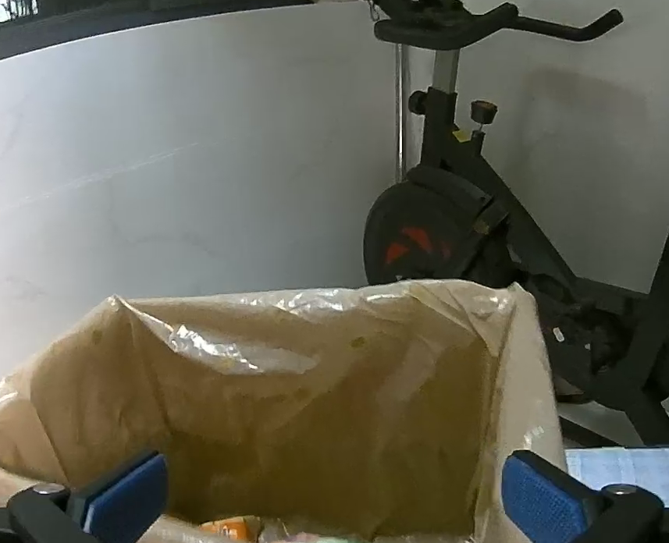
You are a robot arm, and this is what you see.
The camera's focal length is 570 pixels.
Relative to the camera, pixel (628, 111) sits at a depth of one hundred ten centimetres.
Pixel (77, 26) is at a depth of one hundred fifteen centimetres.
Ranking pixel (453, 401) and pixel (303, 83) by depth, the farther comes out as pixel (303, 83).
